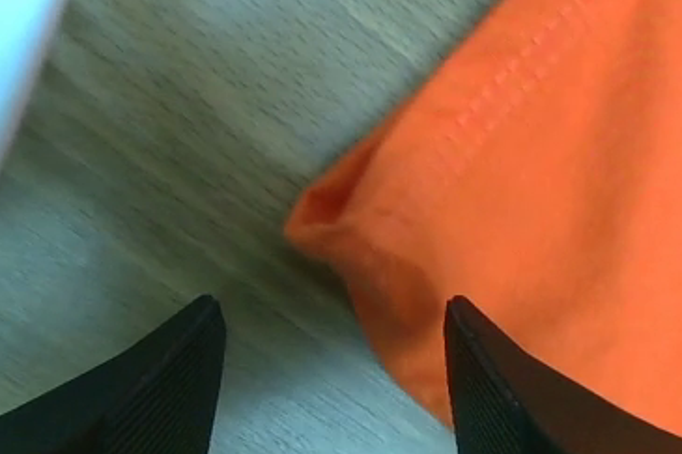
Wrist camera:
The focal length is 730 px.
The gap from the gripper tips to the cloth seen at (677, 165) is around 87 mm.
